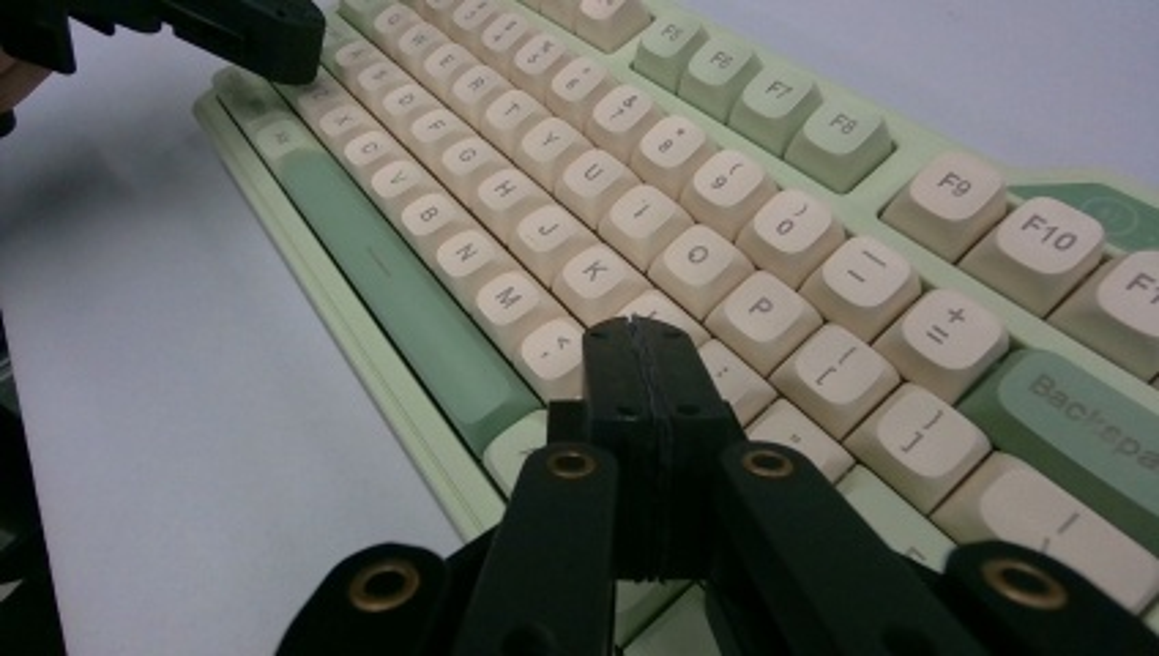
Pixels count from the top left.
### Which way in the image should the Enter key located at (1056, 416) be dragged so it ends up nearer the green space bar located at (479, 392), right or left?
left

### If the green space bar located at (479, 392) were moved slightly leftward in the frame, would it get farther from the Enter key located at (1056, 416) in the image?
yes

